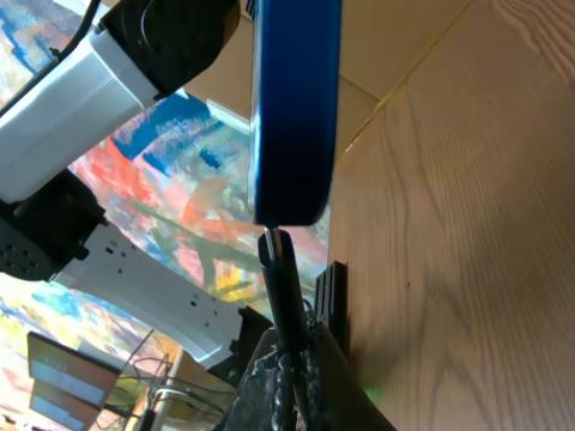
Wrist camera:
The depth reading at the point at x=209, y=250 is 1.261 m.
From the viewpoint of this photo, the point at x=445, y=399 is 0.351 m away.
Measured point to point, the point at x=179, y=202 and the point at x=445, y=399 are 0.934 m apart.
